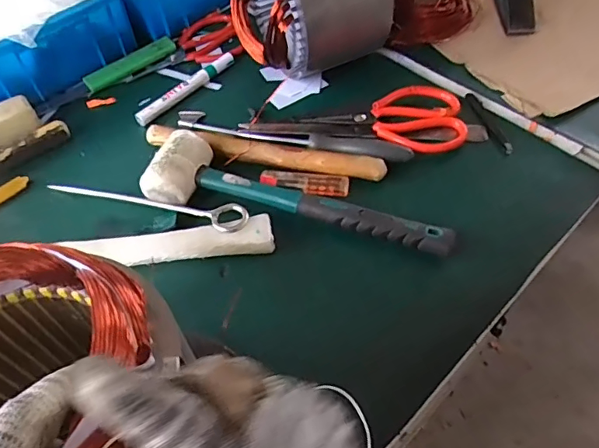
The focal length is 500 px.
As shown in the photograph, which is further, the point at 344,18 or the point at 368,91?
the point at 368,91

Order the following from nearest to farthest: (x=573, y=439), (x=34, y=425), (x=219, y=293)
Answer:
(x=34, y=425), (x=219, y=293), (x=573, y=439)

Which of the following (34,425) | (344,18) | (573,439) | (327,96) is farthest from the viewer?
(573,439)

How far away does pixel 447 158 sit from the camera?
0.514m

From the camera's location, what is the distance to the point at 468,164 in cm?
51.0

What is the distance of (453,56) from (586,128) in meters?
0.186

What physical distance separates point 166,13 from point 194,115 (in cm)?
16.0

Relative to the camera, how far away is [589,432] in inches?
40.68

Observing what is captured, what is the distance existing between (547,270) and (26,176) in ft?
3.844

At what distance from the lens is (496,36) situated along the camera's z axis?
23.73 inches

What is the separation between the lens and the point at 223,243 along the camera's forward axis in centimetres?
43.5

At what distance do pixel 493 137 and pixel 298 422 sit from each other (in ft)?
1.320

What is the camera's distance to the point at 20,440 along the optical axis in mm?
178

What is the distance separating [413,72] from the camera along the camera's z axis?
1.935 ft

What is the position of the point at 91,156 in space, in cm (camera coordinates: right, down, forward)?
(-22.2, -7.2, 53.2)

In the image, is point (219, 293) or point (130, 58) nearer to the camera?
point (219, 293)

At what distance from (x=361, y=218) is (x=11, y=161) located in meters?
0.365

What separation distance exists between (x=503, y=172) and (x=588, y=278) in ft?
2.819

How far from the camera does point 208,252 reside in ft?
1.431

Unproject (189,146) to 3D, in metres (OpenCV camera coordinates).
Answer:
(-0.104, -0.073, 0.473)

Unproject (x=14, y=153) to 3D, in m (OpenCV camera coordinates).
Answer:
(-0.295, -0.073, 0.518)

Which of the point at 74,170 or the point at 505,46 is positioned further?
the point at 505,46

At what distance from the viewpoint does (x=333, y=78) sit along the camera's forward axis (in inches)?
23.19
